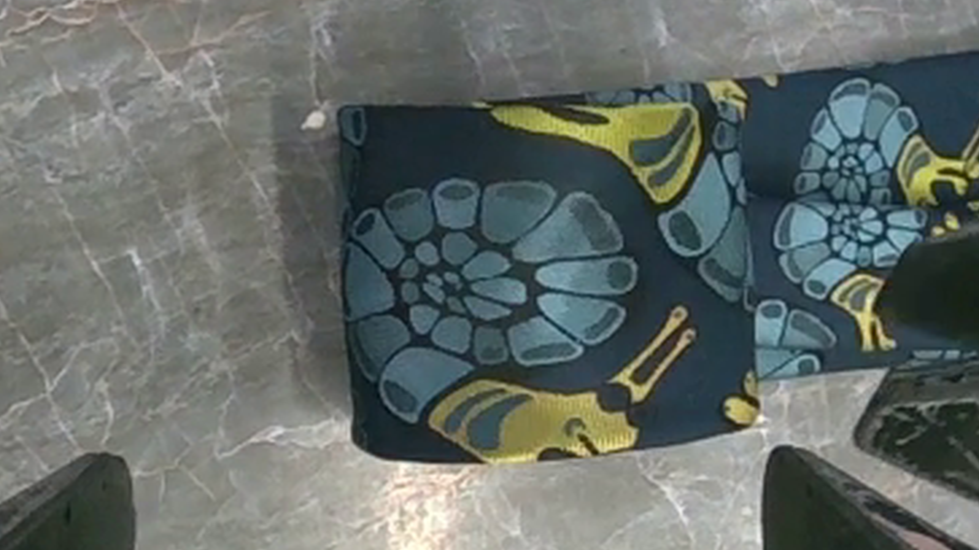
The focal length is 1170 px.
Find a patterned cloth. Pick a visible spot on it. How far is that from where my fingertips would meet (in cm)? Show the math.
Where the fingertips would meet: pixel (442, 478), depth ≈ 14.9 cm
Patterned cloth: pixel (627, 249), depth ≈ 19.8 cm
Forward = object depth - fingertip depth = 19.8 - 14.9 = 4.9 cm
Right of the fingertips ≈ 3.1 cm
Down from the fingertips ≈ -3.3 cm
Distance = √(forward² + right² + down²) = √(4.9² + 3.1² + (-3.3)²) = 6.7 cm
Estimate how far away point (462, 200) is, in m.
0.200
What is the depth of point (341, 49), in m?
0.237
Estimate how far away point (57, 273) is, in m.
0.223
